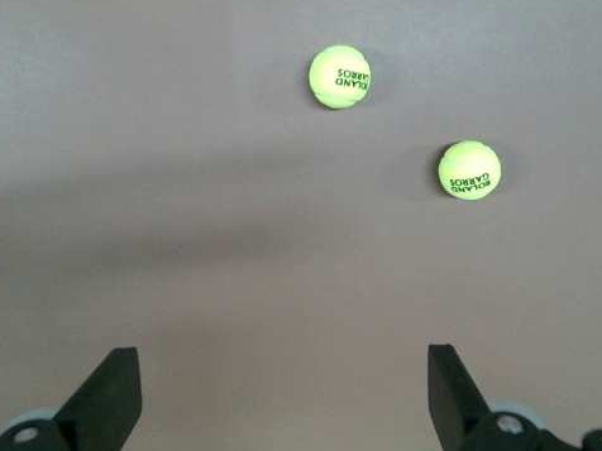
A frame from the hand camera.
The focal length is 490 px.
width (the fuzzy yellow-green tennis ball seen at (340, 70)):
6.6 cm
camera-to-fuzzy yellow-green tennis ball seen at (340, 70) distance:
51.5 cm
